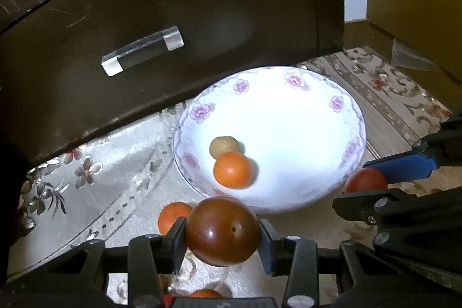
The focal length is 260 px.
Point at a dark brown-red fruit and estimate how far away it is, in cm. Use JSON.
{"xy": [223, 229], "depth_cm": 12.0}
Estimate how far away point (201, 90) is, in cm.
32.3
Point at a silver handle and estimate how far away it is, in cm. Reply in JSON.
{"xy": [170, 36], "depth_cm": 24.4}
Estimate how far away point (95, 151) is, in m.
0.305
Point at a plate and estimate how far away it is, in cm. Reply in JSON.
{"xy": [301, 129], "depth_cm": 25.5}
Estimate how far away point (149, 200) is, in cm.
25.1
